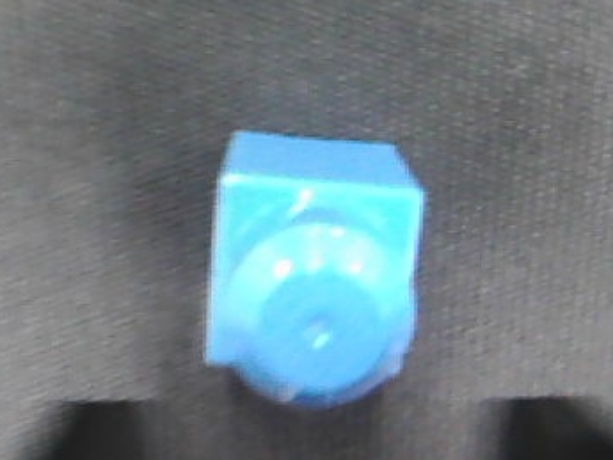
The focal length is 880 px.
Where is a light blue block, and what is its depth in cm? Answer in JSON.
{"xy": [311, 302], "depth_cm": 12.3}
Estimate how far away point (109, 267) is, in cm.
17.8
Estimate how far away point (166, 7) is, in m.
0.17
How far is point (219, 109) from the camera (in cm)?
17.0
